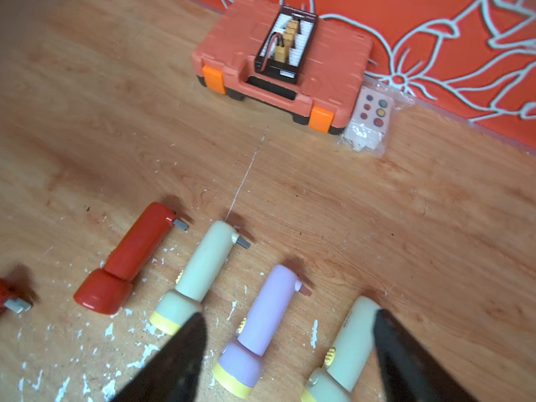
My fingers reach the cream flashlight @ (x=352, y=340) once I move 67 mm right, 157 mm down and 94 mm forward.
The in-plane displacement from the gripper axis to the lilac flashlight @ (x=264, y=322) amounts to 29 mm left and 140 mm down.
